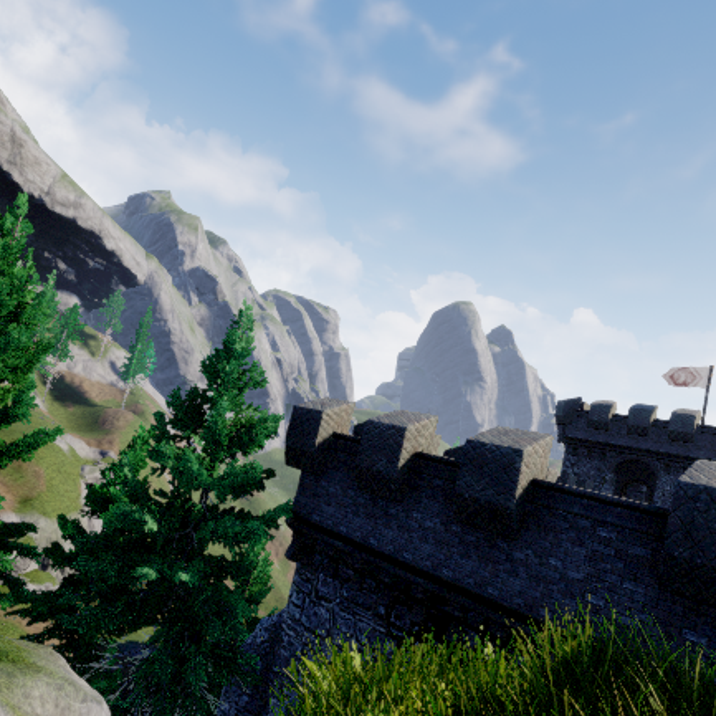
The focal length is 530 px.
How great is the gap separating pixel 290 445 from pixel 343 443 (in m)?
1.72

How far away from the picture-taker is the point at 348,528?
45.2 feet

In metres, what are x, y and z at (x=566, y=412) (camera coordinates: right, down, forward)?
(15.41, 4.20, 39.96)

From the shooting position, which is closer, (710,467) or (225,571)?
(710,467)

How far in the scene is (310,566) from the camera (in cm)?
1494

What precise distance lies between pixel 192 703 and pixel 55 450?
49.5 m

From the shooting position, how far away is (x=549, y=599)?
10065 mm

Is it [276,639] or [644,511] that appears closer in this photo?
[644,511]

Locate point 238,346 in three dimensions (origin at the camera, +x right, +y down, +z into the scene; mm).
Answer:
(-3322, -273, 14587)

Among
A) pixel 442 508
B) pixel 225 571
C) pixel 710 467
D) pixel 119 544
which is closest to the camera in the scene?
pixel 710 467

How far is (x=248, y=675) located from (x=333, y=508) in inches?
201

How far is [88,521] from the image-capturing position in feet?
164

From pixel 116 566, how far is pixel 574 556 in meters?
10.1

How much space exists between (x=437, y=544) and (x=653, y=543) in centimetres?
438

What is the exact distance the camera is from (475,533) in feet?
37.4

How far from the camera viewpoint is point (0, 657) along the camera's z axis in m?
4.98

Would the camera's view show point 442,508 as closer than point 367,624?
Yes

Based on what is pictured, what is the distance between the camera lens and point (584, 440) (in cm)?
3889

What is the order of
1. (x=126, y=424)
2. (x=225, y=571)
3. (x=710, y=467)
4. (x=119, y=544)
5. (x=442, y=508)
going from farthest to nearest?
(x=126, y=424) > (x=225, y=571) > (x=119, y=544) > (x=442, y=508) > (x=710, y=467)

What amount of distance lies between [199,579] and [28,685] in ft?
26.3

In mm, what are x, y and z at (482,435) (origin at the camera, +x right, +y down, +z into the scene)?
(2727, 1760, 11784)

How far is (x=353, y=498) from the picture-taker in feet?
45.7

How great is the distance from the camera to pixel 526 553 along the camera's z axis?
1059 centimetres
